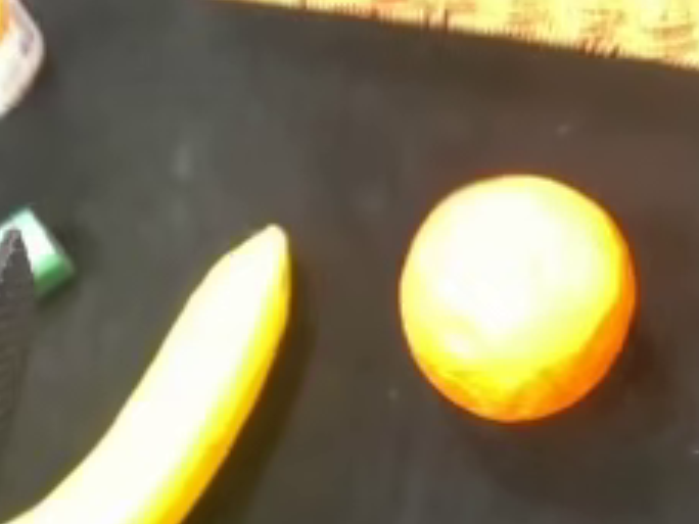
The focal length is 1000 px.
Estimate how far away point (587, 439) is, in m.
0.32
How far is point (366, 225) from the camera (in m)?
0.37
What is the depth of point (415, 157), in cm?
38.0
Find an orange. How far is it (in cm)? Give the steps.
Location: (522, 268)
Opposite edges: (461, 406), (569, 189)
Apparent size = √((569 − 461)² + (406 − 189)²) = 242 px
Real size ≈ 7.2 cm
Depth = focal length × real size / apparent size = 1000 × 7.2 / 242 = 29.8 cm
